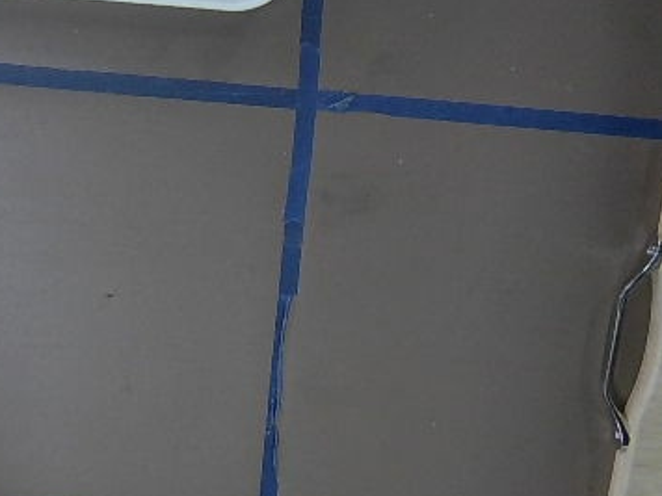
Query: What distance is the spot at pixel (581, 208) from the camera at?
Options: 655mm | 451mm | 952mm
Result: 451mm
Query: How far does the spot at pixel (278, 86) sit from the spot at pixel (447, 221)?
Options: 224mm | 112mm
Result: 112mm
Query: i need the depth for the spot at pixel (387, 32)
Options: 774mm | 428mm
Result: 428mm
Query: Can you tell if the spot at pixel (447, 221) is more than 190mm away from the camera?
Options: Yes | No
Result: Yes
